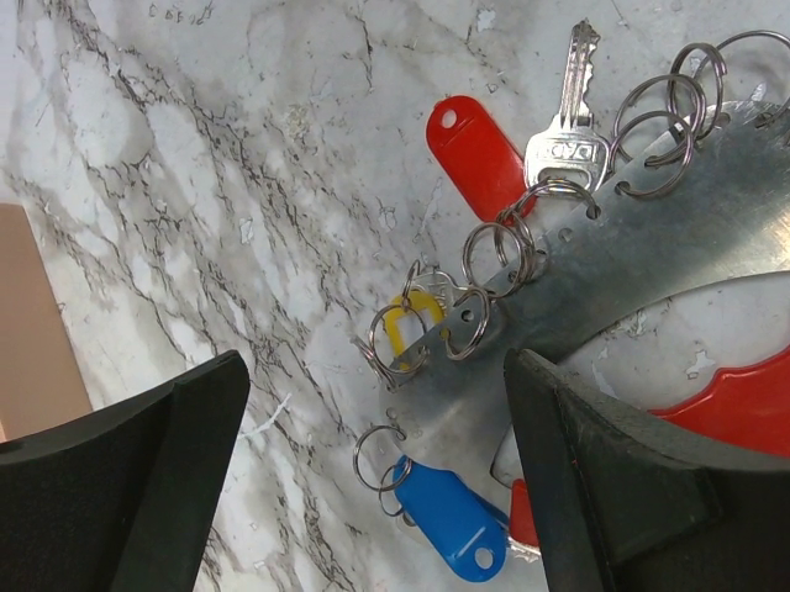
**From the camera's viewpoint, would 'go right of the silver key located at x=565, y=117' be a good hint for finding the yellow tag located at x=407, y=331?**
no

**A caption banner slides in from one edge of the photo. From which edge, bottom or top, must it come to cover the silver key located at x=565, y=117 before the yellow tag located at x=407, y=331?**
top

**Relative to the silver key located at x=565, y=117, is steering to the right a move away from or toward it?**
toward

